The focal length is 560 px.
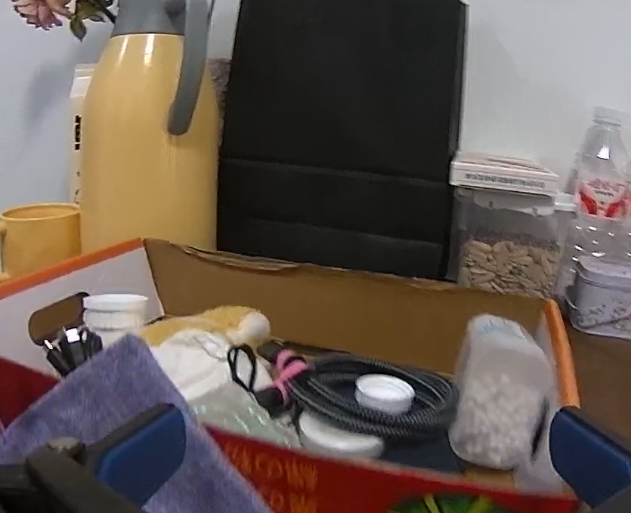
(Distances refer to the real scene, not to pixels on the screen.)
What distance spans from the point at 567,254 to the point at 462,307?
0.829 feet

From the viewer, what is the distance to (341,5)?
546 millimetres

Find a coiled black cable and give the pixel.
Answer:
(369,397)

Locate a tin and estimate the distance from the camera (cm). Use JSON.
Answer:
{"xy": [626, 307], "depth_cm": 47.9}

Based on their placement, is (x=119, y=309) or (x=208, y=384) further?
(x=119, y=309)

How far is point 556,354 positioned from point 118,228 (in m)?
0.388

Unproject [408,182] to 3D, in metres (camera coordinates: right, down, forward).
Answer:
(0.091, -0.074, 0.549)

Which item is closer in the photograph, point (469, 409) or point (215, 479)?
point (215, 479)

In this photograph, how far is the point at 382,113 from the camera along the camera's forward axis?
54.8 centimetres

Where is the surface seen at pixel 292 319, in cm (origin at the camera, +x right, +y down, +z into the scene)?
(-1.8, 4.8, 42.6)

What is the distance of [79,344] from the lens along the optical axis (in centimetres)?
30.0

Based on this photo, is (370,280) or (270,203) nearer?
(370,280)

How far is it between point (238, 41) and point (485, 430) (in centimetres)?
49.1

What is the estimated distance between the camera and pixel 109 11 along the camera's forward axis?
1.975 ft

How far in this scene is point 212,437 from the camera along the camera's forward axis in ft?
0.619

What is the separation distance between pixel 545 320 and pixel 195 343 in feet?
0.722

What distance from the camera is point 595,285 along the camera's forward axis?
19.16 inches

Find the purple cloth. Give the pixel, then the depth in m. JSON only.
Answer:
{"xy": [114, 388], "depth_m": 0.191}

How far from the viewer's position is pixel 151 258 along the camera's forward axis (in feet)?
1.506

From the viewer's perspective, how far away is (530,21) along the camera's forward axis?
0.577m
